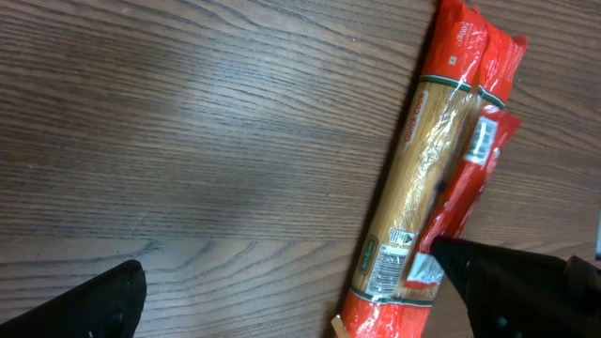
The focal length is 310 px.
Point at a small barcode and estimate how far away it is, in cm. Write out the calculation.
Pixel: (485, 131)
Edge pixels: (474, 162), (490, 119)
Apparent span = sqrt((490 - 474)**2 + (162 - 119)**2) = 46 px
Real span ~ 3.5 cm
Distance from the camera = focal length * real span / apparent span = 310 * 3.5 / 46 = 23.6 cm
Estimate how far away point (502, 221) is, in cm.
32.7
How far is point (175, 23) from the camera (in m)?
0.179
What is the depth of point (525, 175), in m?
0.324
